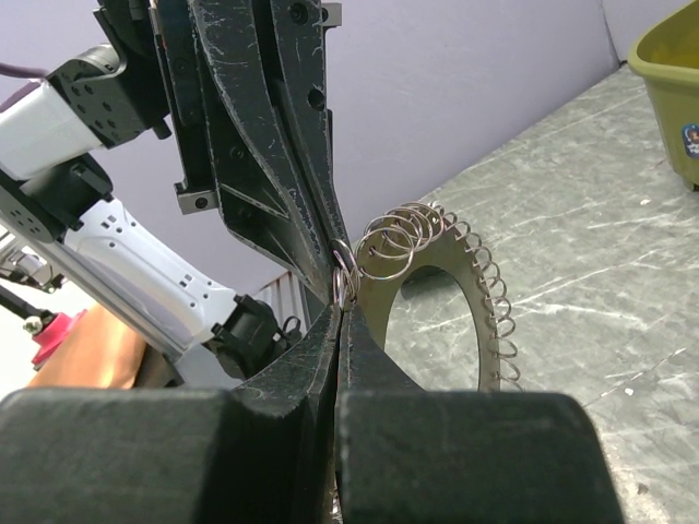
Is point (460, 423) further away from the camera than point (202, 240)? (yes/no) no
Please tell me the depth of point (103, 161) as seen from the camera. 70.1cm
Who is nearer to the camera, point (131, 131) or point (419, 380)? point (131, 131)
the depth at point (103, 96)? 26.3cm
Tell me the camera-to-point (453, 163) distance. 83.1cm
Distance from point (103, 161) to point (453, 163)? 62.0cm
